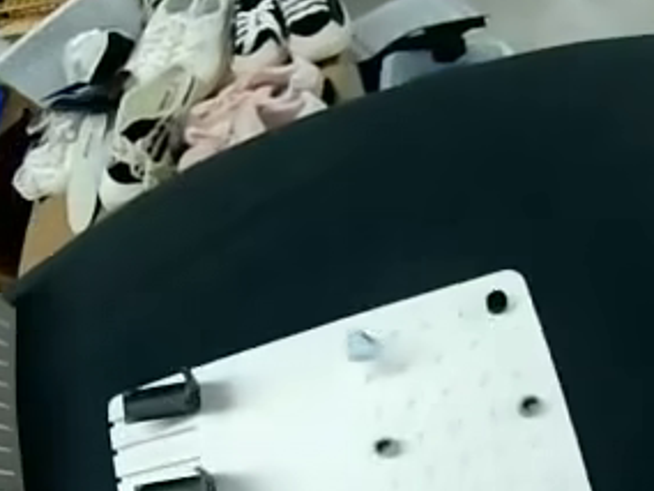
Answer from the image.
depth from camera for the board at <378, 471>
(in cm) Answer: approximately 24.1 cm
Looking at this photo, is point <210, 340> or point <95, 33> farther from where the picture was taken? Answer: point <95, 33>
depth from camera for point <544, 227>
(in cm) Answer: approximately 27.9 cm
